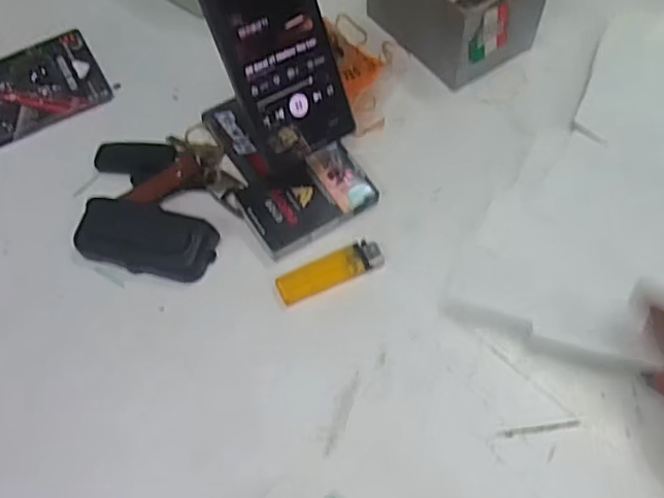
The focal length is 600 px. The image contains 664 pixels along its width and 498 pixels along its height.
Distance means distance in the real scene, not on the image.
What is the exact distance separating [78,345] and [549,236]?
0.353 m

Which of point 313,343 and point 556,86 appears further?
point 556,86

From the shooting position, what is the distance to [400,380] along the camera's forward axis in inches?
16.09

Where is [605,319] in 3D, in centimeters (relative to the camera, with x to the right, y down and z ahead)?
(18.8, 4.8, 41.7)

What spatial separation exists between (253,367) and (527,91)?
13.42 inches

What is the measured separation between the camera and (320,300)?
44.1 cm

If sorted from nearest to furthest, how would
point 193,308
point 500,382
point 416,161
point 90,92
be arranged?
point 500,382 < point 193,308 < point 416,161 < point 90,92

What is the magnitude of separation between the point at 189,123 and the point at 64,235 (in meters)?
0.147

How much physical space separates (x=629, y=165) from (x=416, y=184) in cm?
16.8

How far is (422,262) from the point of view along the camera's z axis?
44.7 centimetres

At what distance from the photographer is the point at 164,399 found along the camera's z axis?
15.95 inches

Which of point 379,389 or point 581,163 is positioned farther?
point 581,163

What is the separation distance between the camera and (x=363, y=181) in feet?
1.561

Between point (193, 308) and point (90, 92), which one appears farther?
point (90, 92)

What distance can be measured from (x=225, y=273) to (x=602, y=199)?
0.970ft

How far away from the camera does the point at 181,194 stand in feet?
1.604

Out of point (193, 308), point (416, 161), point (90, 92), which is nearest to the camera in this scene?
point (193, 308)

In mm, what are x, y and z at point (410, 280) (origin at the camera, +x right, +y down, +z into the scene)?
(58, 23, 442)

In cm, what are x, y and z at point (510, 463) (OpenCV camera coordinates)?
(11.1, 13.3, 37.7)

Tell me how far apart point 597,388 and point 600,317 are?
0.050 metres

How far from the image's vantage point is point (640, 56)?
0.524m

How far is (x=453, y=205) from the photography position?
1.543ft

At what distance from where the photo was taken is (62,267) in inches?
18.38
